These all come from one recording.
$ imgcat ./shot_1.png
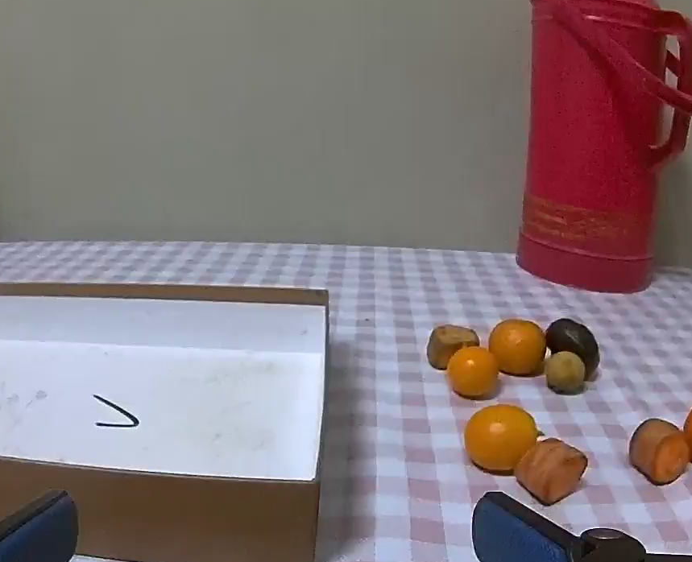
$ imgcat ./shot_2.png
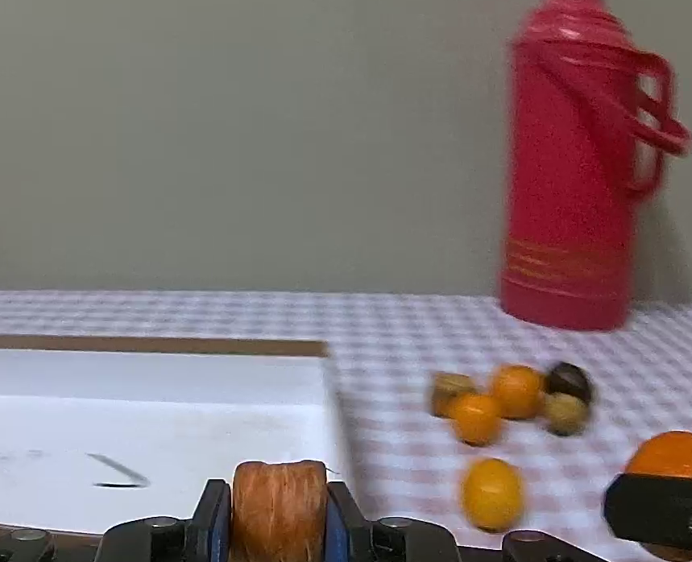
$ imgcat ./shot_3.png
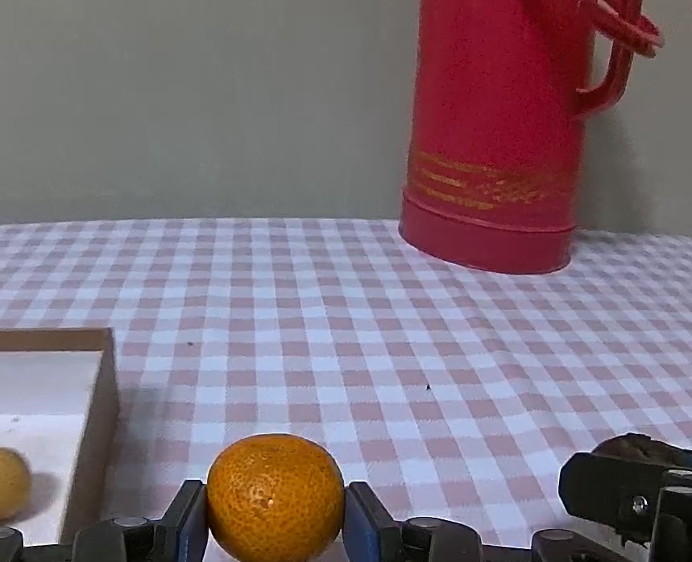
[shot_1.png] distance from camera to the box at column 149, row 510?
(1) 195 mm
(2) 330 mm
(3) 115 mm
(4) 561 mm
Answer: 1
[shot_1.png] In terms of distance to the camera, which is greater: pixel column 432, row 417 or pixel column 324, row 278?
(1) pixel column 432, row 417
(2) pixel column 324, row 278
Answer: 2
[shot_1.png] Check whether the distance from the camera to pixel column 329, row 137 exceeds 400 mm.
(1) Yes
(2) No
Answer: 1
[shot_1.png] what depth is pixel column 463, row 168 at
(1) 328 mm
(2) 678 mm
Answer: 2
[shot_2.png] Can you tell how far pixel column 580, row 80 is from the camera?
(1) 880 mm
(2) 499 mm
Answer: 2
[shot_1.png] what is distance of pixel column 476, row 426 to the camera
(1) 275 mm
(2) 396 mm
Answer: 1
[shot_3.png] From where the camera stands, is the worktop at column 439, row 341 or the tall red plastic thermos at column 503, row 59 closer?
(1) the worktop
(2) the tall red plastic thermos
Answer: 1
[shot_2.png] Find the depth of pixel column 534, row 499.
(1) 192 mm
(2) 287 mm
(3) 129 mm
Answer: 2
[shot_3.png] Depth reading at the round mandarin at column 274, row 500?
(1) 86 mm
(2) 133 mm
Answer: 2
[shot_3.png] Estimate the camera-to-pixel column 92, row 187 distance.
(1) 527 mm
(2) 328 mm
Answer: 1
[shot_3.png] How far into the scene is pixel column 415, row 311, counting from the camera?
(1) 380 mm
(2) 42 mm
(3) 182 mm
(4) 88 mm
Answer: 1
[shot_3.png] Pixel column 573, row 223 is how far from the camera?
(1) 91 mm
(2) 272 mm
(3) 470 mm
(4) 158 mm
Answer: 3
